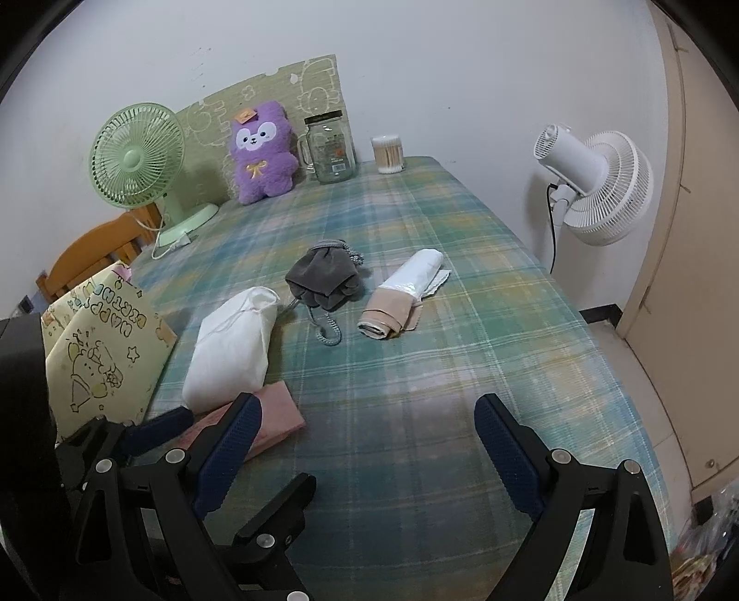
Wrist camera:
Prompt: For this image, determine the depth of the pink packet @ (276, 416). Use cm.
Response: 15.1 cm

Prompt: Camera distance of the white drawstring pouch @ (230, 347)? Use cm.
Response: 16.7 cm

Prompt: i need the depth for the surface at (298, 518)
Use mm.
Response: 97 mm

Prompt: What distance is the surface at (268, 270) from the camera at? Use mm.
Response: 291 mm

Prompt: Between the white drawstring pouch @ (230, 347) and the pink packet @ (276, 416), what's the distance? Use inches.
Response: 2.1 in

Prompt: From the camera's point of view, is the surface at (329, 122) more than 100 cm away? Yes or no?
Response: No

